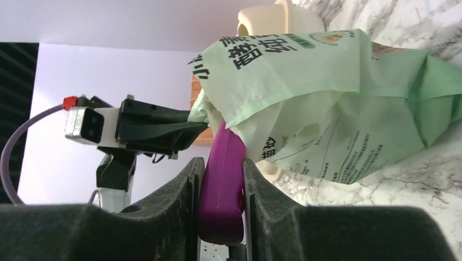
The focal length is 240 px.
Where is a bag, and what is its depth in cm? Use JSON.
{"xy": [335, 103], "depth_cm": 18.3}
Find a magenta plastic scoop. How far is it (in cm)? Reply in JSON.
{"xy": [220, 225], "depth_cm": 10.2}
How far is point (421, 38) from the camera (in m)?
0.244
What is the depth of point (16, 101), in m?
2.327
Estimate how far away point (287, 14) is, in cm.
40.2
